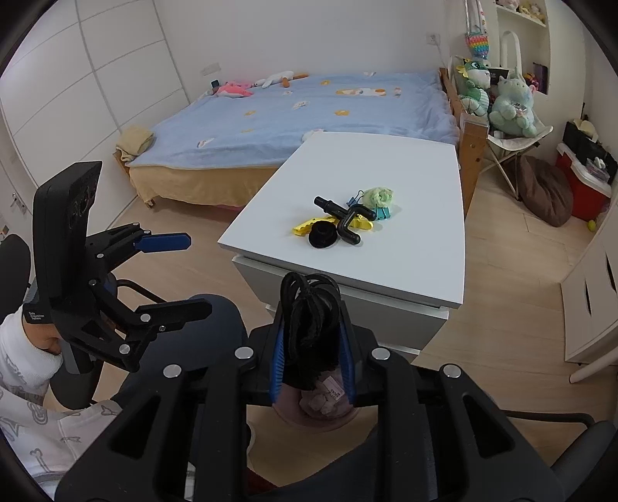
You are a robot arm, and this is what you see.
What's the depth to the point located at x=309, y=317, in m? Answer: 0.094 meters.
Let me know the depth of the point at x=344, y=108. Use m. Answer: 0.879 meters.
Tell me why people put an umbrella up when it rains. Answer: People put an umbrella up to keep themselves dry.
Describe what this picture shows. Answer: A bedroom is seen past black gripper parts, with a bed, a white-topped cabinet holding a few small objects, and plush toys on a chair in the corner.
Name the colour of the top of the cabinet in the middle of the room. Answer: The cabinet top is white.
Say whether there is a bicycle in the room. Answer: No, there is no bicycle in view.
